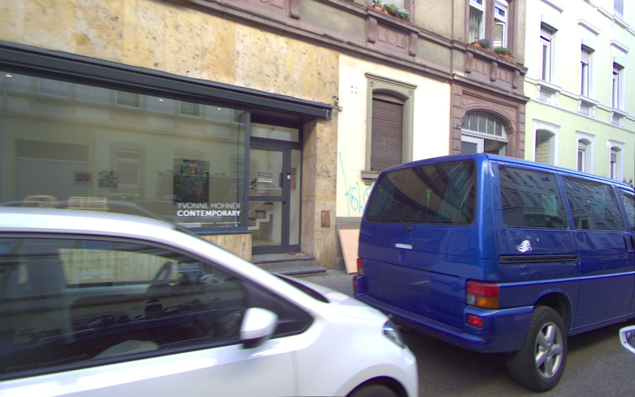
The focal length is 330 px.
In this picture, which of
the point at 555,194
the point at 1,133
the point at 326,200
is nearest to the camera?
the point at 555,194

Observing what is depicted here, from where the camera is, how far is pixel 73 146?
8.63 m

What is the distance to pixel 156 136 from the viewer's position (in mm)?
9582

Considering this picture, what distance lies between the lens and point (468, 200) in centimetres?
258

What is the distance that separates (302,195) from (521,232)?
4.41 m

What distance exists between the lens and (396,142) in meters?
7.53

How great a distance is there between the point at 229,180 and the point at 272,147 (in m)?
4.65

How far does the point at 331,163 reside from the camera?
652 centimetres

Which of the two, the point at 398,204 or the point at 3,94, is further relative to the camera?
the point at 3,94

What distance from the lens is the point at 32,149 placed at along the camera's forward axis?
8.20 m

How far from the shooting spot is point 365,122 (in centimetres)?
689

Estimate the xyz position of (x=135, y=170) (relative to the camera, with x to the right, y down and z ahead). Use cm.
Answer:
(-529, -84, 932)

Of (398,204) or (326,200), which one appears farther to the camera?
(326,200)

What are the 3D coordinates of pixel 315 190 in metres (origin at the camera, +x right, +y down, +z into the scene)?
(-0.09, -0.19, 6.29)

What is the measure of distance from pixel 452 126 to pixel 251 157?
5833mm

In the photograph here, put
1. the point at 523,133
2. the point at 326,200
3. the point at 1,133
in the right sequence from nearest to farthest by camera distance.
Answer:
1. the point at 326,200
2. the point at 1,133
3. the point at 523,133

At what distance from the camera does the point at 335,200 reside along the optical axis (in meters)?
6.60

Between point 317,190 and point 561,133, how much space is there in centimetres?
985

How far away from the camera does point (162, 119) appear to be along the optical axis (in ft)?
31.7

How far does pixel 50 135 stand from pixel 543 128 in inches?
566

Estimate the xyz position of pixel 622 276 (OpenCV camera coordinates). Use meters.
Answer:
(3.23, 0.77, 3.47)

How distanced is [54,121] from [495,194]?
10.2 m

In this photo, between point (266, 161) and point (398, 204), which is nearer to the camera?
point (398, 204)
